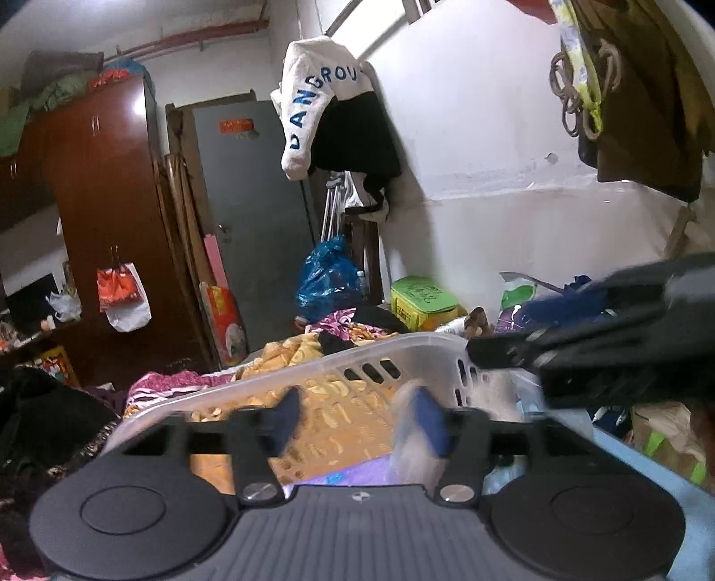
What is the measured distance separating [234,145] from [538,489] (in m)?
2.68

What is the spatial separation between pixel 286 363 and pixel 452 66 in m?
1.10

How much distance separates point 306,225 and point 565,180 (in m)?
2.21

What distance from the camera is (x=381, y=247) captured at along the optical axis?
158.3 cm

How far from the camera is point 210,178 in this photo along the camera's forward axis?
2.15 m

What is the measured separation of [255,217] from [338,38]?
4.908 feet

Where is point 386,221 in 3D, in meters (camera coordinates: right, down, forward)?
(0.131, -0.433, 1.459)

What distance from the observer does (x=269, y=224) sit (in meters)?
2.46

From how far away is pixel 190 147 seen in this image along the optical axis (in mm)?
2128

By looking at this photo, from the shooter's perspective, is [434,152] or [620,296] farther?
[434,152]

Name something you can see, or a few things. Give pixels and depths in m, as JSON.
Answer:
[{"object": "white slotted plastic basket", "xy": [313, 367], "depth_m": 0.257}, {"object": "grey door", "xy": [255, 201], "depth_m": 2.366}, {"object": "green box", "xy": [422, 304], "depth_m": 1.134}, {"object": "brown wardrobe", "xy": [103, 214], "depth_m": 1.644}]

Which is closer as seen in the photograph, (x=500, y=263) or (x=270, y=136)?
(x=500, y=263)

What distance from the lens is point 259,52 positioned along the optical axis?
2.16 m

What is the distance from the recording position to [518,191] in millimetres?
771

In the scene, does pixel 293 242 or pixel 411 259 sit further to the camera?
pixel 293 242

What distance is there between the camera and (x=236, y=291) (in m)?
2.44

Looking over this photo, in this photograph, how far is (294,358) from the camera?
1.06 metres

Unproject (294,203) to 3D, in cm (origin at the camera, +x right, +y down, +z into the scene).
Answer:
(-50.3, -90.8, 251.9)
